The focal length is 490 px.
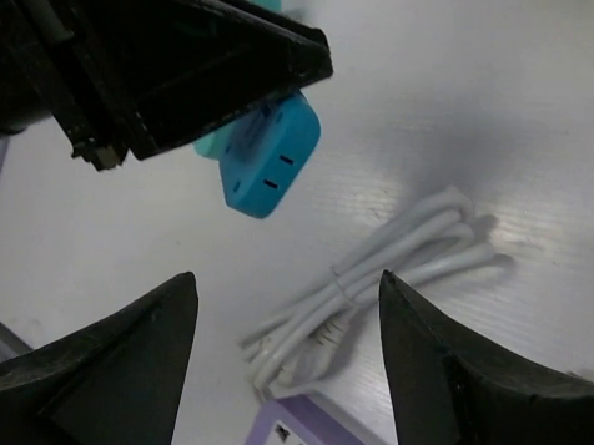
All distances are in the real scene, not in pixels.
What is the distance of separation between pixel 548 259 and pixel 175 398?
201mm

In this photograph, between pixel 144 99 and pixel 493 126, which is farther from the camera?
pixel 493 126

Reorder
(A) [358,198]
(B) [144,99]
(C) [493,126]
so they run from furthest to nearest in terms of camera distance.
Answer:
(A) [358,198]
(C) [493,126]
(B) [144,99]

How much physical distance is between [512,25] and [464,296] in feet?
0.52

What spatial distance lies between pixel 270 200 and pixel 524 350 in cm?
15.1

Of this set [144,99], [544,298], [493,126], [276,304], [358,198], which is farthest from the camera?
[276,304]

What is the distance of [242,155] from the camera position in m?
0.22

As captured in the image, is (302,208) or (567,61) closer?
(567,61)

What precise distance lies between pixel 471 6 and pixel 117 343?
296 mm

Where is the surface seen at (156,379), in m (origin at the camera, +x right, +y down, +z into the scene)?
(-0.032, 0.035, 0.110)

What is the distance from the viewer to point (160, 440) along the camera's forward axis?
0.371ft

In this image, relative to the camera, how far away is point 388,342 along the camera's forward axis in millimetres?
132

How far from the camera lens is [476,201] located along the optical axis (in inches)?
10.83

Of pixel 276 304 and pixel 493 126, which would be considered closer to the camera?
pixel 493 126

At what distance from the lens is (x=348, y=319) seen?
29.5cm

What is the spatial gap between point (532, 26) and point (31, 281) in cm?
56.6

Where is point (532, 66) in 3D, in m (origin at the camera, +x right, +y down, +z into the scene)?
(0.131, -0.087, 0.270)

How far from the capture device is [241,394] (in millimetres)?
350

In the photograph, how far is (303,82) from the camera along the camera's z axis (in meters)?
0.20

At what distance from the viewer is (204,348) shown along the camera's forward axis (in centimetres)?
38.2

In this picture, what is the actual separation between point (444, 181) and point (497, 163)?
0.03 m

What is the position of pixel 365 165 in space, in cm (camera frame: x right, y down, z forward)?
(4.5, -3.8, 32.5)

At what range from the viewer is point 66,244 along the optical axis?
0.54 meters
